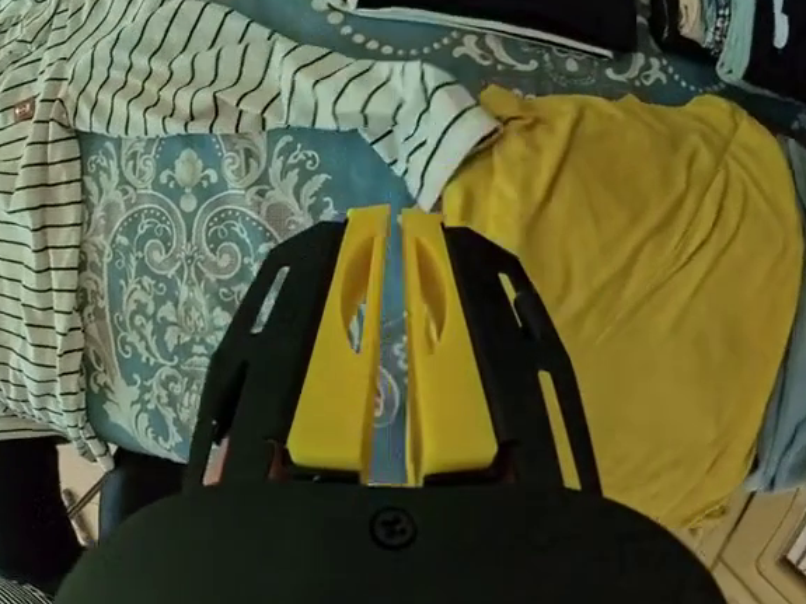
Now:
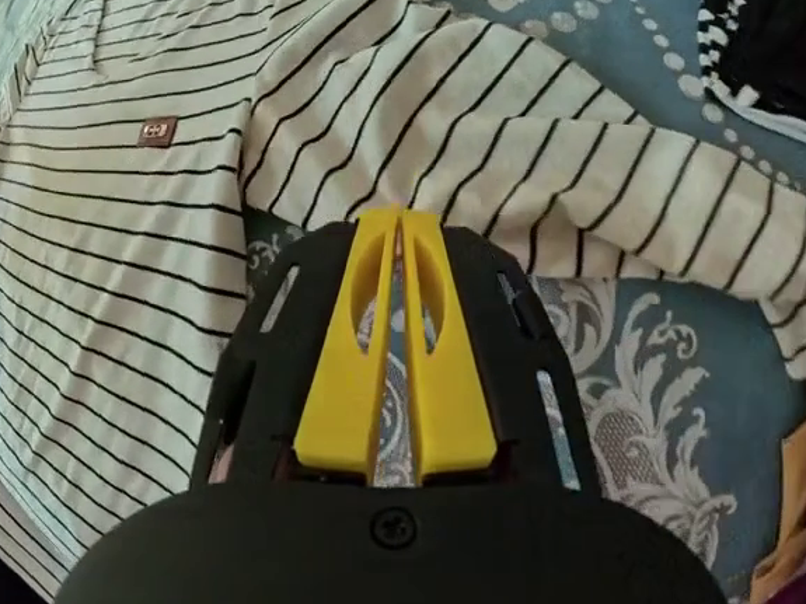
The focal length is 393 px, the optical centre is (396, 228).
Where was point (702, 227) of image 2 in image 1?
[289, 95]
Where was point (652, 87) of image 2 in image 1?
[292, 11]
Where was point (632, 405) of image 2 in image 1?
[284, 199]
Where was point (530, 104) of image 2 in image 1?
[212, 41]
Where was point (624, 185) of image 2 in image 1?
[262, 77]
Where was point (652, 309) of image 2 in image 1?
[288, 144]
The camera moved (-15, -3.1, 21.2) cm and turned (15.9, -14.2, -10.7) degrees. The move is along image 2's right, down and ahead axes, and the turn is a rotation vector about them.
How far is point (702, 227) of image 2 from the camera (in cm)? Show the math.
Same point in image 1: (289, 95)
Lens distortion: too large to triangulate
Estimated depth ~ 17.0 cm
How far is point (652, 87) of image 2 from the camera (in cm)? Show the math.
Same point in image 1: (292, 11)
Lens distortion: too large to triangulate
Estimated depth ~ 22.6 cm
